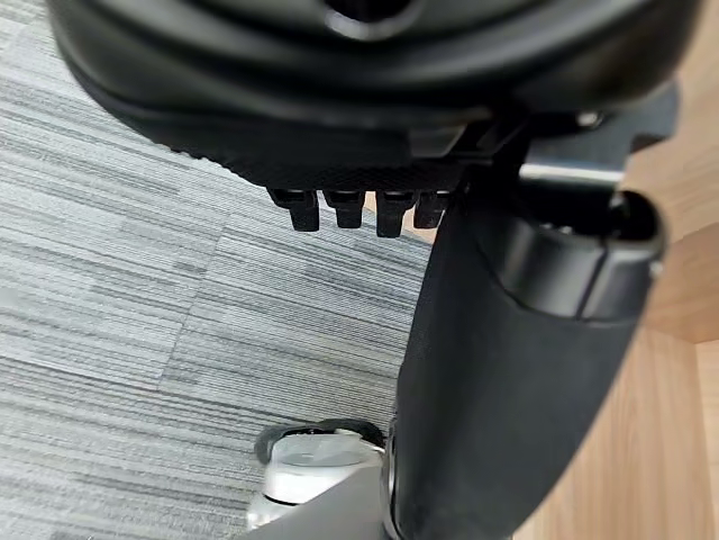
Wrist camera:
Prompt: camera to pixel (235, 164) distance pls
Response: 6.9 centimetres

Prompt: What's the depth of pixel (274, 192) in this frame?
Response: 11.3 centimetres

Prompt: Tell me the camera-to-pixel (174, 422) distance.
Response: 48.2 centimetres

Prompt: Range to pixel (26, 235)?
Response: 50.3 centimetres

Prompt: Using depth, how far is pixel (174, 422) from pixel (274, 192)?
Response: 50.2 centimetres

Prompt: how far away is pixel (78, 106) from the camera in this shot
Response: 58.6 centimetres

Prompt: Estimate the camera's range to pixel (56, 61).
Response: 60.0 centimetres

